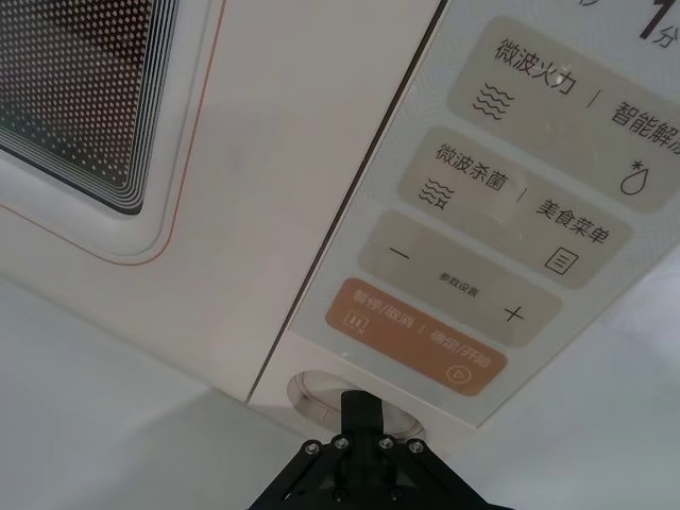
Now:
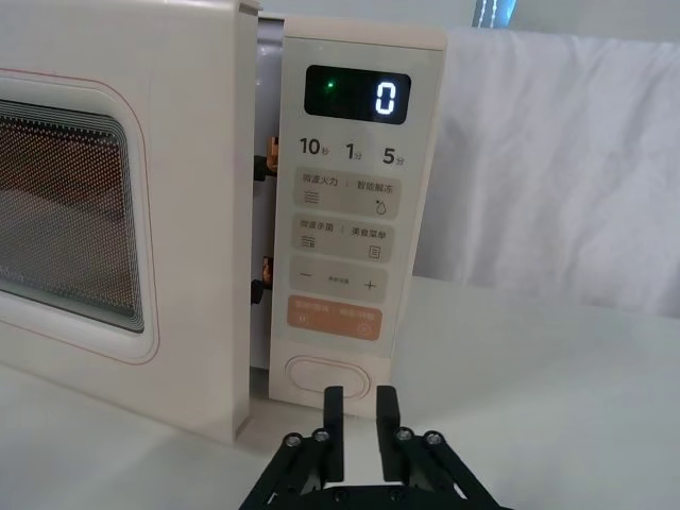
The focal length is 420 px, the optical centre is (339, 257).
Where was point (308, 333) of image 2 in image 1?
[356, 346]
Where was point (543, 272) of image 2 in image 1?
hidden
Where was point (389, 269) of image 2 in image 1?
[570, 300]
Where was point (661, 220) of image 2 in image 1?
out of view
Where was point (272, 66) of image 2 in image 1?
out of view
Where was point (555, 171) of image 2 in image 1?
hidden
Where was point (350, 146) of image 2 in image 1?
[663, 4]
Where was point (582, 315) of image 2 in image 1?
[637, 357]
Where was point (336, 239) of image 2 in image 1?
[497, 210]
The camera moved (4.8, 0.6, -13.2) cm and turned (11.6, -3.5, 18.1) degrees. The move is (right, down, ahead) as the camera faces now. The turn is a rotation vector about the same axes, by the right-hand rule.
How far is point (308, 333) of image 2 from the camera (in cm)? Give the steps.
Same point in image 1: (356, 346)
Lens distortion: small
Corrected for the turn = (356, 346) rotated by (-11.6, 3.5, -18.1) degrees = (426, 425)
Parallax in x = 426 − 308 = 118 px
Pixels from centre = 426 − 339 = 87 px
Depth = (focal length × move right − pixels from centre × move ahead) ÷ parallax = (420 × 4.8 − 87 × (-13.2)) ÷ 118 = (2016 − (-1148.4)) ÷ 118 = 3164.4 ÷ 118 = 26.8 cm
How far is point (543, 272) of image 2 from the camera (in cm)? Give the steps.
Same point in image 1: hidden, so can't triangulate
Depth ≈ 60.3 cm
